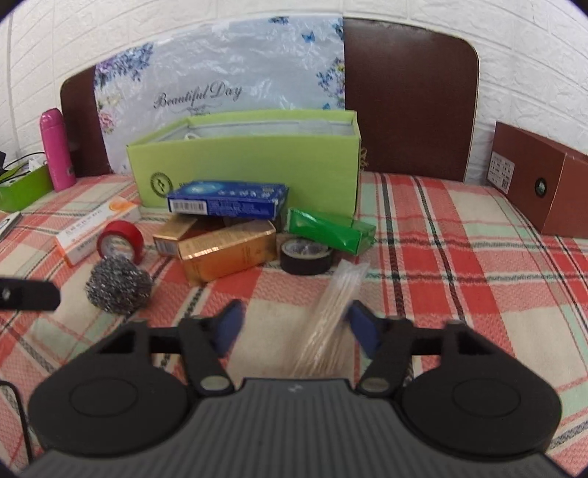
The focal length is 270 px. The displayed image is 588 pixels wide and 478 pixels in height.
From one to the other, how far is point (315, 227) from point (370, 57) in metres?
0.282

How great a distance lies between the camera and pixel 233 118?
39.1 centimetres

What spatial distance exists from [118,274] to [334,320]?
0.156 m

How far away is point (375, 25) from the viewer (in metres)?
0.288

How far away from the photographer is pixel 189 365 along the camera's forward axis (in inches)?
2.47

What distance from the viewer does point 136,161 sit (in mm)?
288

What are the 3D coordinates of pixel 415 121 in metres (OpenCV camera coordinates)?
(0.180, -0.173, 0.353)

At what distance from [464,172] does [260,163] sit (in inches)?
13.13

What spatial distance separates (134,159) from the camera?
28.6cm

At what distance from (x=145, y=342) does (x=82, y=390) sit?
3.0 cm

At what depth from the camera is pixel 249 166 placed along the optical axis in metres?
0.267

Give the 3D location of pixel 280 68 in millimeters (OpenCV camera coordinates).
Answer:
(-21, -247, 345)

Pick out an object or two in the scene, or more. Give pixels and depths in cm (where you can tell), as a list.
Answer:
- open green box [250, 165]: 26.7 cm
- red tape roll [121, 241]: 21.2 cm
- brown box [540, 180]
- green packet [330, 231]: 21.3 cm
- blue carton [228, 200]: 23.4 cm
- plaid cloth [459, 228]: 26.3 cm

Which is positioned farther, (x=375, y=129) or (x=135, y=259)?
(x=375, y=129)

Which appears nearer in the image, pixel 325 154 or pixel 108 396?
pixel 108 396

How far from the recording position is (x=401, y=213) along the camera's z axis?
0.292 metres

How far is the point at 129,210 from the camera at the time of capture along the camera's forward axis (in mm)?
282

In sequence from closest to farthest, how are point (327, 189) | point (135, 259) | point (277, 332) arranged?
1. point (277, 332)
2. point (135, 259)
3. point (327, 189)
